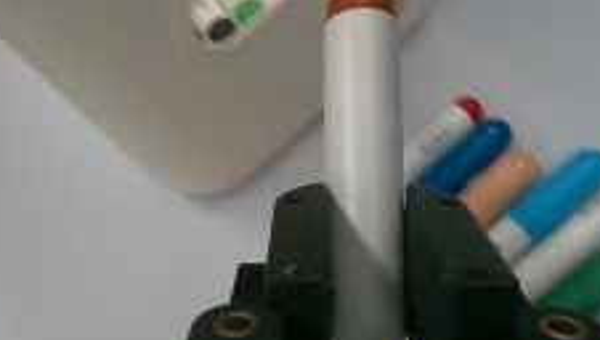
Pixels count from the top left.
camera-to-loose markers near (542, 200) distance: 21.7 centimetres
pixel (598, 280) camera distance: 19.9 centimetres
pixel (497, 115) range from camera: 25.3 centimetres
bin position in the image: (144, 70)
